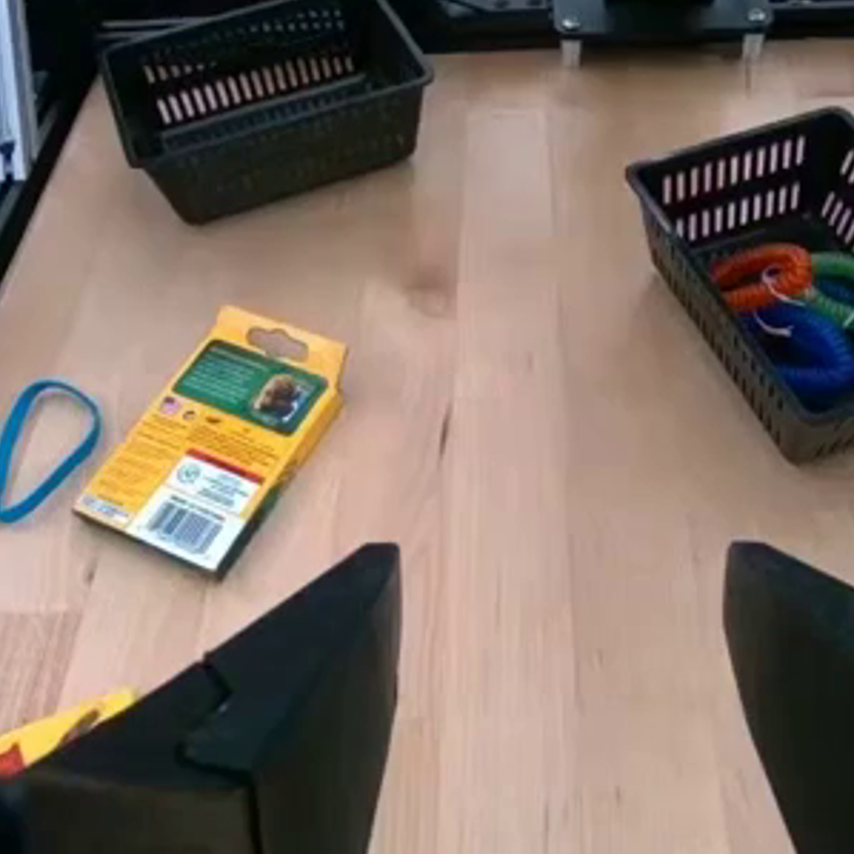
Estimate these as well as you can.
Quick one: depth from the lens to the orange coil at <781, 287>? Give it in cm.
It's roughly 39.2 centimetres from the lens.
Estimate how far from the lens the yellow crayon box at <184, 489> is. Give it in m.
It's 0.375 metres away.
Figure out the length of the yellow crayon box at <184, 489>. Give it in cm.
Around 11.1 centimetres long.
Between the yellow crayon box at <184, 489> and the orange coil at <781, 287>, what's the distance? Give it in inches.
Close to 10.3 inches.
